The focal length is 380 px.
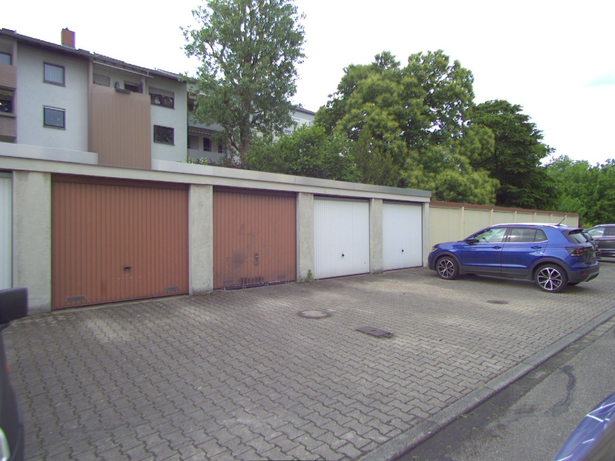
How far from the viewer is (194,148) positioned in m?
30.4

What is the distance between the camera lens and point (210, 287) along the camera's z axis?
8157mm

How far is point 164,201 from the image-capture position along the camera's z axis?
7.60 metres

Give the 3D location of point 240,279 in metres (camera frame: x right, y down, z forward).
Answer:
(-1.56, 1.10, 8.81)

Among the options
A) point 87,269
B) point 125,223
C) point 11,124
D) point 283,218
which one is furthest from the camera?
point 11,124

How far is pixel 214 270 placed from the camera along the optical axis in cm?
836

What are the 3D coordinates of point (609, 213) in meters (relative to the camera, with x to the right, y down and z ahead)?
(39.28, -2.12, 51.49)

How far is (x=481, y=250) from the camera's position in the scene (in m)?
10.4

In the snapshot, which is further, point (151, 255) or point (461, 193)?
point (461, 193)

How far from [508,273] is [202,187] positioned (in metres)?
7.84

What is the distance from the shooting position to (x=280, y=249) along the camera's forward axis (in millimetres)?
9608

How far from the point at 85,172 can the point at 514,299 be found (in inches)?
344

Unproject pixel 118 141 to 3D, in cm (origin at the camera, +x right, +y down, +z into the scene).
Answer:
(-1247, -568, 2458)

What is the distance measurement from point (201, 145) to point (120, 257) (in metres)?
27.3

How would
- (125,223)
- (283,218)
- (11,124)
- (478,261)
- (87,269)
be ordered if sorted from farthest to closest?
(11,124) > (478,261) > (283,218) > (125,223) > (87,269)

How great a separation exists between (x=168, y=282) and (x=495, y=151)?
3128 centimetres

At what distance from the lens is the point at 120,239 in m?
7.04

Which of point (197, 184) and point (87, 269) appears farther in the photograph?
point (197, 184)

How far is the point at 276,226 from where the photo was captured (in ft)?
31.3

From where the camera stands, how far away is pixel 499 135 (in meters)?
30.5

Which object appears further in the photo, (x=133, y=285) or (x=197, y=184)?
(x=197, y=184)

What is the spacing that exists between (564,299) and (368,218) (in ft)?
17.6

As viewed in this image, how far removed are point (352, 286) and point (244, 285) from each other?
8.48ft
